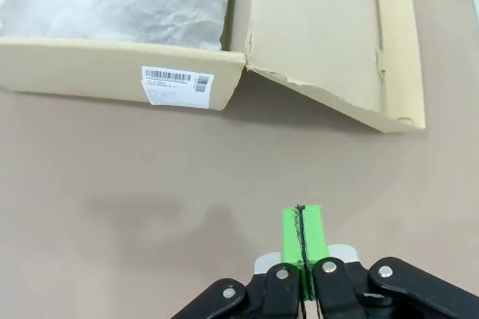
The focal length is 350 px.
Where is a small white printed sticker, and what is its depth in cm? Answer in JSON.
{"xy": [167, 87], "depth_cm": 24.8}
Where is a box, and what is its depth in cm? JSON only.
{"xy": [321, 17], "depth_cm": 28.3}
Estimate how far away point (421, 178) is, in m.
0.368
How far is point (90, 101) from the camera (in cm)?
30.5
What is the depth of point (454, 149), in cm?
38.6
